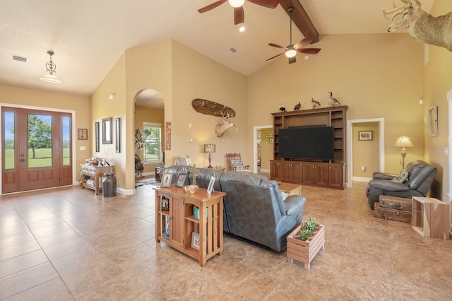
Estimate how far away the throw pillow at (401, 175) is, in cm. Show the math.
Edge pixels: (391, 181), (405, 168)
True span ≈ 38.2 cm
Apparent span = √((405 − 391)² + (181 − 168)²) = 19 px
Focal length ≈ 200 px
Distance from the camera = focal length × true span / apparent span = 200 × 38.2 / 19 = 402.1 cm
